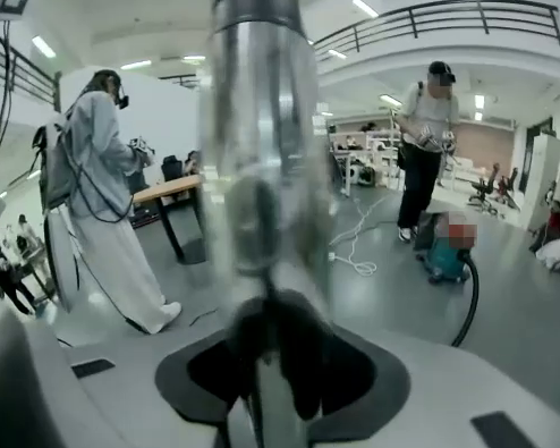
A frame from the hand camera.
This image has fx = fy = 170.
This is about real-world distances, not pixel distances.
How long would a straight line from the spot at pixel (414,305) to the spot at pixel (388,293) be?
19.8 centimeters
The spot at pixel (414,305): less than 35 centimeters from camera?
no
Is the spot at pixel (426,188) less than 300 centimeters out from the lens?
yes
